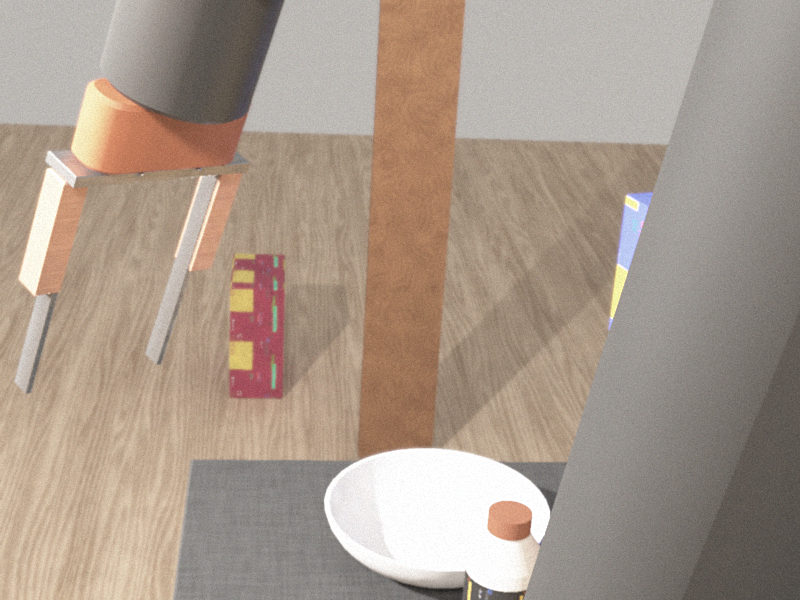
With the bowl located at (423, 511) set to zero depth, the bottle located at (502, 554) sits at -20 cm.
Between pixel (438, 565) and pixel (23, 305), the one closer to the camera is pixel (438, 565).
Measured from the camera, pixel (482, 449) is 304 cm away.
